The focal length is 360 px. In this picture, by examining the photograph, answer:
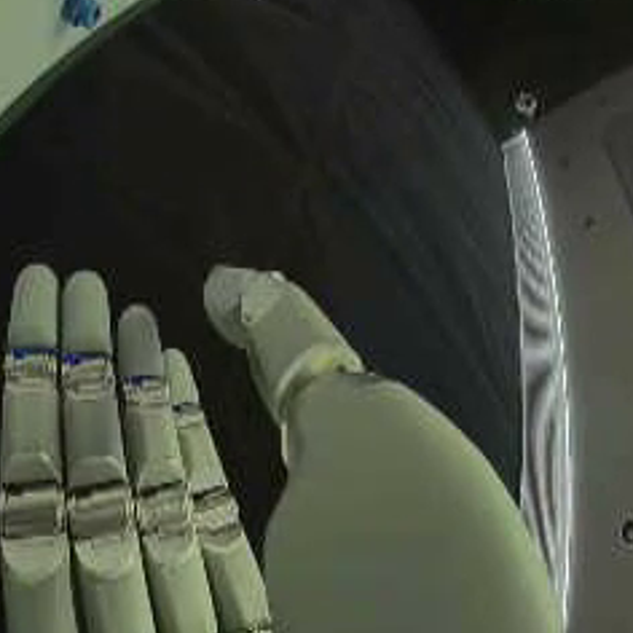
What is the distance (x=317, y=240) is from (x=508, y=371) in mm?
1226

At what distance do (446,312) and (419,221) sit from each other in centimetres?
27.7

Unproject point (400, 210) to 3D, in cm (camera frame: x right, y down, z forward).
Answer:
(28.4, -29.2, 121.7)

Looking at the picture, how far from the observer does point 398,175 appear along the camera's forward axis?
49.87 inches

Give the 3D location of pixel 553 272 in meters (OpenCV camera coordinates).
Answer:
(1.415, -0.278, 1.959)

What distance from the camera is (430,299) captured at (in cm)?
121.9

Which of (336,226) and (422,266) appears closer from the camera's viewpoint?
(336,226)

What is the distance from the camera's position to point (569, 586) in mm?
1191

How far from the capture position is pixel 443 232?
142.1cm

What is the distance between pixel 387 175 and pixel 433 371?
54.1 cm

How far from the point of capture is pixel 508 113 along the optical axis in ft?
8.267

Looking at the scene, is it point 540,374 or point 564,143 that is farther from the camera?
point 564,143

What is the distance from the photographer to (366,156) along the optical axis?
1.153 m

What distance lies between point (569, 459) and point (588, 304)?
687 millimetres

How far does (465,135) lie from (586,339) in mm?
1103

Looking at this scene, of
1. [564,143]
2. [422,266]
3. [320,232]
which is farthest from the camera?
[564,143]

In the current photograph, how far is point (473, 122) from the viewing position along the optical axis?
7.234 feet

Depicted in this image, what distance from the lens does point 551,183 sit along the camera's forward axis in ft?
7.214

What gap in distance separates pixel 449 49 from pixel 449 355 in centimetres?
197.1

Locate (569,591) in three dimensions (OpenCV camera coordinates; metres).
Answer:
(1.161, 0.878, 1.179)

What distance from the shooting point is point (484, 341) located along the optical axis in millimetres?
1478

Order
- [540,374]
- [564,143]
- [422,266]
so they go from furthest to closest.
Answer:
1. [564,143]
2. [540,374]
3. [422,266]
